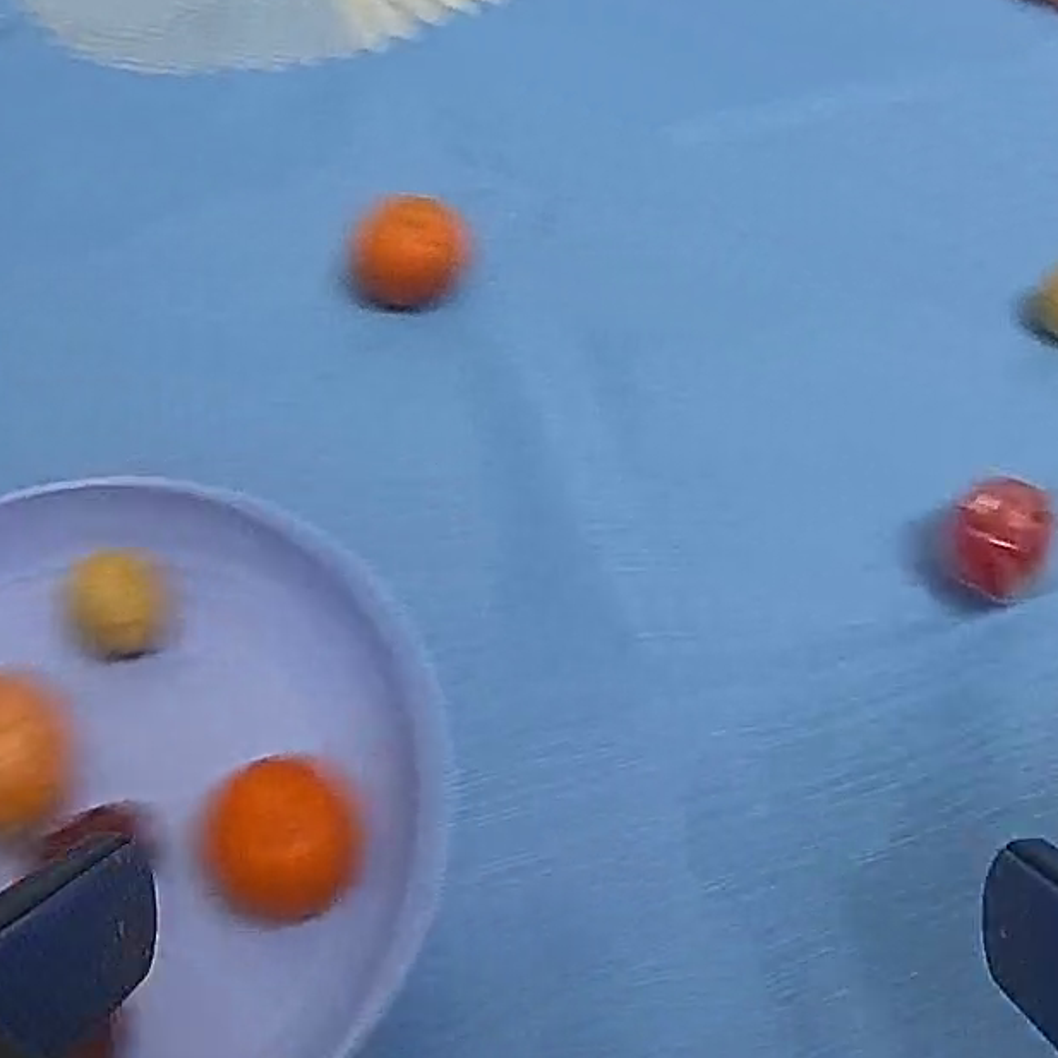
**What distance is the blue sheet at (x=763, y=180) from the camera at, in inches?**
The camera is 17.7 in from the blue sheet at (x=763, y=180).

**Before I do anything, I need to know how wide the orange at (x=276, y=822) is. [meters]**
0.036 m or so.

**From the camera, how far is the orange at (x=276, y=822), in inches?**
Roughly 10.8 in from the viewpoint.

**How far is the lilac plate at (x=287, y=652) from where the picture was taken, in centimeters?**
32.7 cm from the camera.

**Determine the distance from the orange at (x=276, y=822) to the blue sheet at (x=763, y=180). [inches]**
11.6 in or so.

